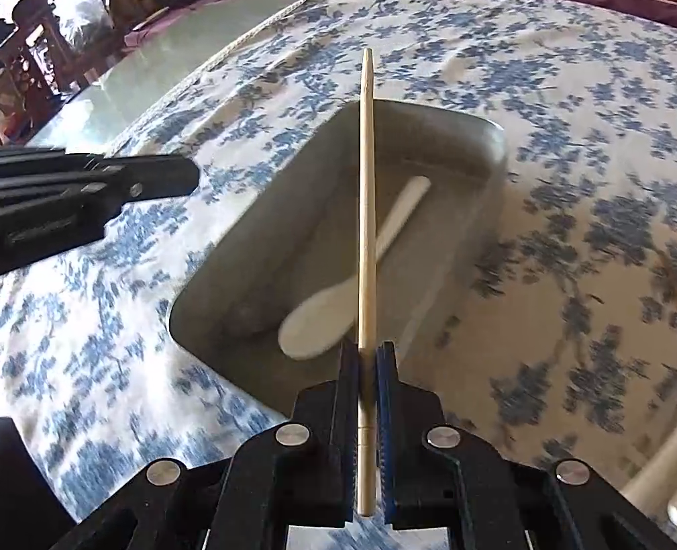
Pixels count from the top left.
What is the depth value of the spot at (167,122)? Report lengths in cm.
44.6 cm
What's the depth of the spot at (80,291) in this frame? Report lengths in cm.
31.7 cm
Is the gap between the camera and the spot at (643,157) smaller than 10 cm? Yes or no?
no
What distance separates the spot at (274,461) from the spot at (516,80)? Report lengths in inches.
15.8 in
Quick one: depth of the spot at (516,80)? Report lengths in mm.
347 mm
